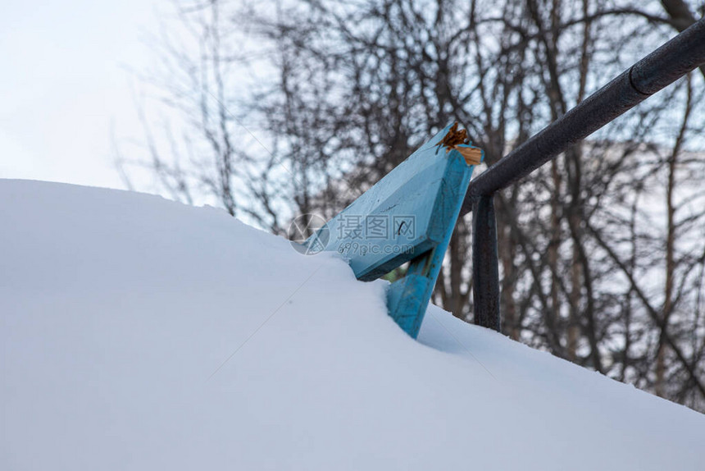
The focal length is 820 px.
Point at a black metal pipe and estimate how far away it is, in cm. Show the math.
Position in the image: (485, 263)
Edges: (482, 196), (488, 327)
Size in pixels = √((488 − 482)² + (327 − 196)²) = 131 px
True size ≈ 22.0 cm
Depth = focal length × true size / size in pixels = 820 × 22.0 / 131 = 137.7 cm
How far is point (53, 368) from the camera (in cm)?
87.1
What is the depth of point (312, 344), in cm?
95.2
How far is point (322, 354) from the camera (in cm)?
93.5
